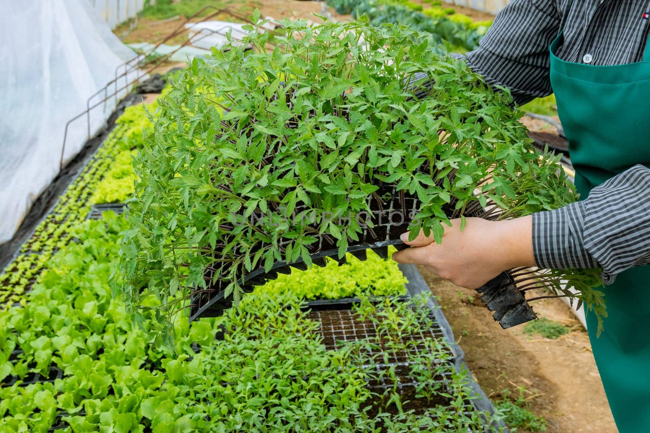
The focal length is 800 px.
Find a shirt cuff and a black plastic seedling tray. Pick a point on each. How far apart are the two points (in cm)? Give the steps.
Shirt cuff: at (561, 239), depth ≈ 109.1 cm
Black plastic seedling tray: at (376, 242), depth ≈ 115.2 cm
Offset across the image ≈ 24.9 cm
Depth offset = 115.2 - 109.1 = 6.1 cm
Distance = √(offset across the image² + depth offset²) = √(24.9² + 6.1²) = 25.6 cm
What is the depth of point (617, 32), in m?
1.16
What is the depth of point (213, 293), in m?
1.21
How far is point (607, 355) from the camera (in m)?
1.26
